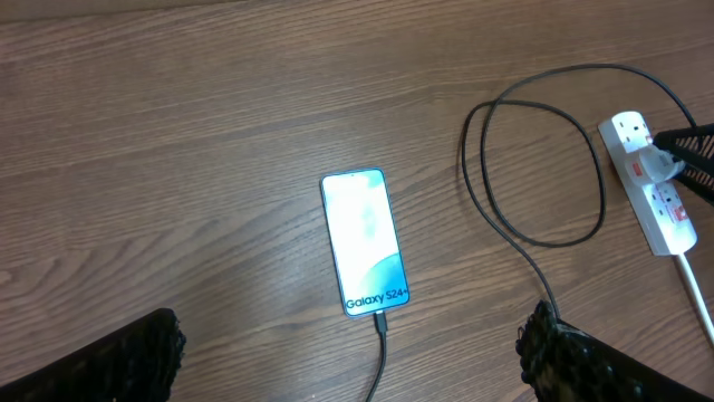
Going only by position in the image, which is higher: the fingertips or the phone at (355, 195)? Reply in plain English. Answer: The phone at (355, 195) is higher in the image.
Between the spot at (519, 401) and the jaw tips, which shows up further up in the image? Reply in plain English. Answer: In the image, the jaw tips appear further up.
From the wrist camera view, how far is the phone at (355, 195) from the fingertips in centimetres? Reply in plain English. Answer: From the fingertips, the distance to the phone comes to 32.2 centimetres.
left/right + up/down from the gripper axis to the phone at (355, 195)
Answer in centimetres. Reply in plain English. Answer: To center the phone at (355, 195) on the tool axis, the gripper moves 0.3 centimetres left and 10.4 centimetres down.
